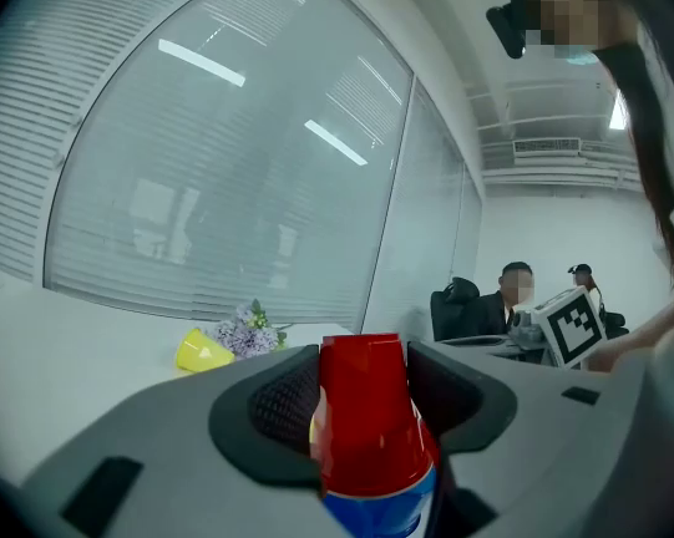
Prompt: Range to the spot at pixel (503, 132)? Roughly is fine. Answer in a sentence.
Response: The spot at pixel (503, 132) sits about 1741 mm away.

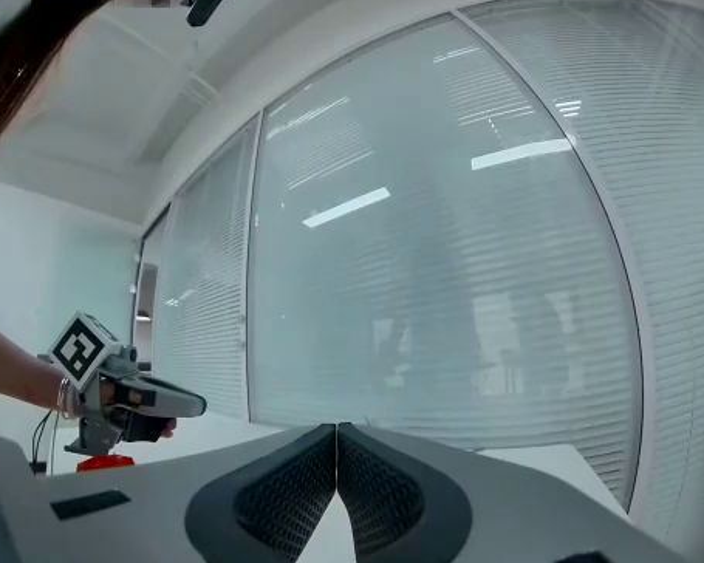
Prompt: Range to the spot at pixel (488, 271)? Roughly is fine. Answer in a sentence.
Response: The spot at pixel (488, 271) sits about 471 mm away.

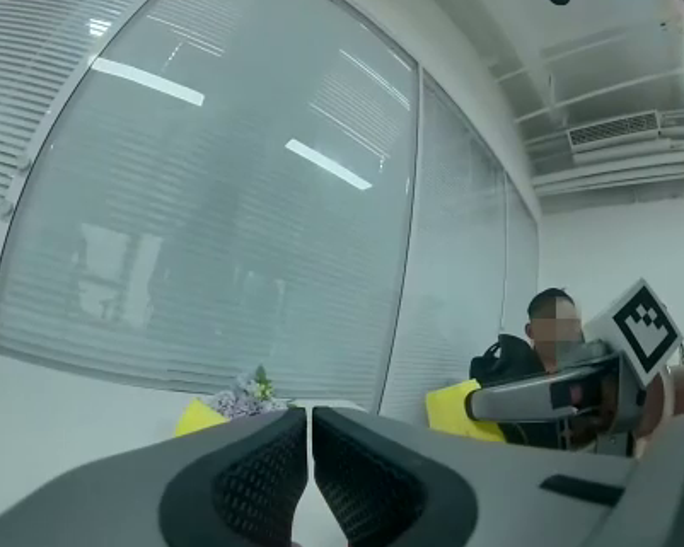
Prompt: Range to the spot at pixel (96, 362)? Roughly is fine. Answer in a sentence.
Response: The spot at pixel (96, 362) sits about 356 mm away.

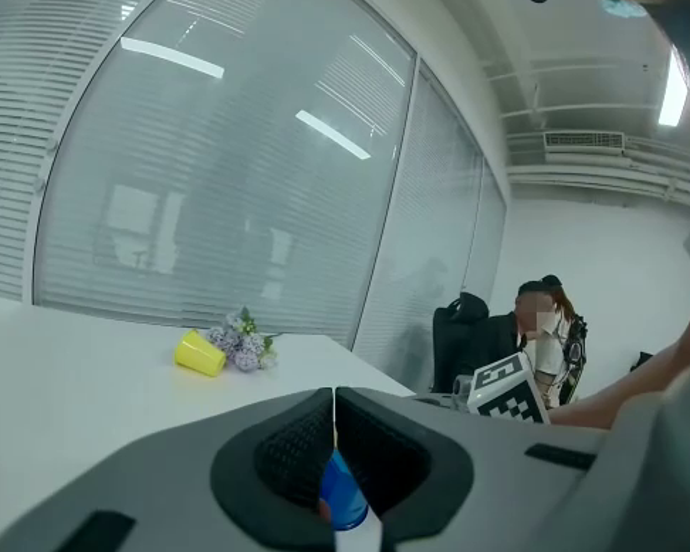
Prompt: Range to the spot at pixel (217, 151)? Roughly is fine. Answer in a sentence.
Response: The spot at pixel (217, 151) sits about 465 mm away.

